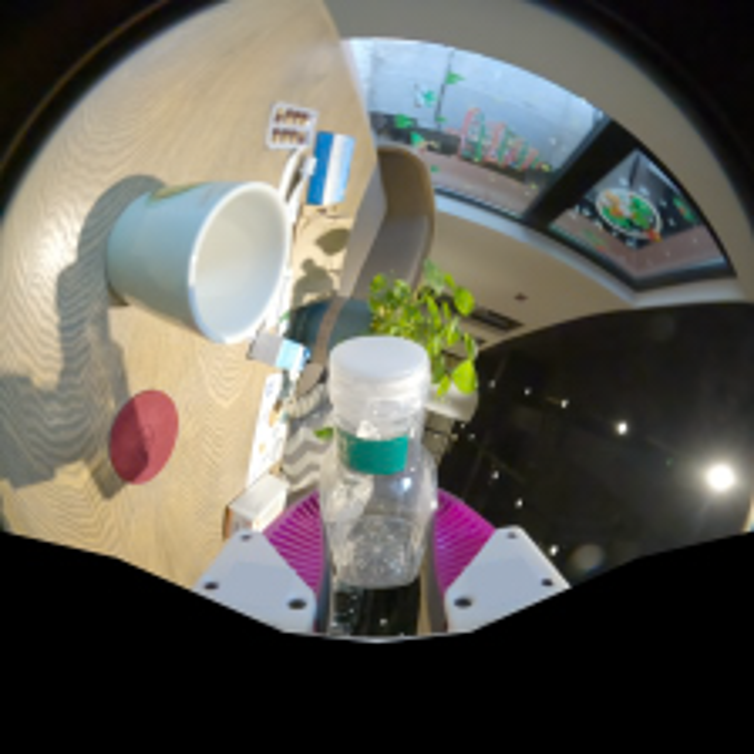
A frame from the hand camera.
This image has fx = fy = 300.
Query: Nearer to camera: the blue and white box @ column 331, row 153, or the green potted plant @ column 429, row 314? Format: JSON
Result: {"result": "blue and white box"}
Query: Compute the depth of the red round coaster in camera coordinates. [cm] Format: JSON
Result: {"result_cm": 18.7}
